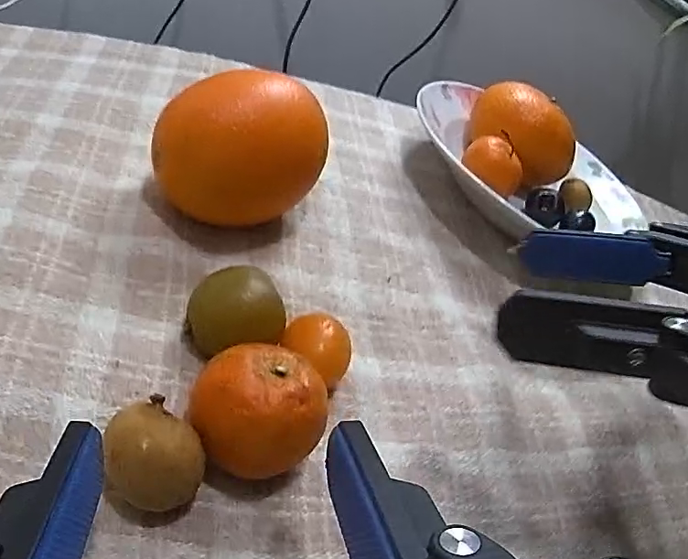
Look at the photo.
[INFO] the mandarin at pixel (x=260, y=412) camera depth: 0.14 metres.
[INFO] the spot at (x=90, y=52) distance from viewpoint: 0.29 metres.
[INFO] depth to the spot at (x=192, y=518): 0.14 metres.
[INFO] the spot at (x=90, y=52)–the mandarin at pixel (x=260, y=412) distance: 0.26 metres.
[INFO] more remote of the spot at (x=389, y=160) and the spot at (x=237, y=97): The spot at (x=389, y=160).
